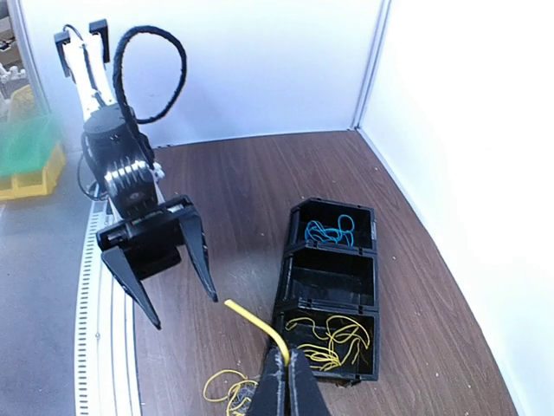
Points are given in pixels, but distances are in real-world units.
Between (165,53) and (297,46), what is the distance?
36.8 cm

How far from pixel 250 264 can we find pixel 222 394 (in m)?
0.265

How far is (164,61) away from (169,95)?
107mm

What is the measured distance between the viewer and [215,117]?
863mm

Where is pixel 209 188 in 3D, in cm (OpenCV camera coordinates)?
(-18.1, -4.4, 72.3)

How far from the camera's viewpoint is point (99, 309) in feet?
1.560

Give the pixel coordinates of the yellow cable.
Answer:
[253, 319]

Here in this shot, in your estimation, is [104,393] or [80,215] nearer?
[104,393]

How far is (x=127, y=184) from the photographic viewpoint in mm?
190

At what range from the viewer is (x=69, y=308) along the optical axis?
46.2 cm

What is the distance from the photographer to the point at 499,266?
19.68 inches

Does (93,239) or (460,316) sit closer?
(460,316)

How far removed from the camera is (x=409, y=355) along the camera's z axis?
481 millimetres

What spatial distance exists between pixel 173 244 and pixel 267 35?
2.183ft

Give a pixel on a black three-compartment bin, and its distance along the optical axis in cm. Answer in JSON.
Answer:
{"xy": [374, 260], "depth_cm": 53.1}

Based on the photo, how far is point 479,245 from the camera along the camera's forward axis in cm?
56.0

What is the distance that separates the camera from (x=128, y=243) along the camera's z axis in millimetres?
240

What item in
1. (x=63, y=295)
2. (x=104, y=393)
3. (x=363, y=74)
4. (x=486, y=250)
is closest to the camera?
(x=104, y=393)

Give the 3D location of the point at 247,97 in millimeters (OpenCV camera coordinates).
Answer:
(-103, -327, 843)
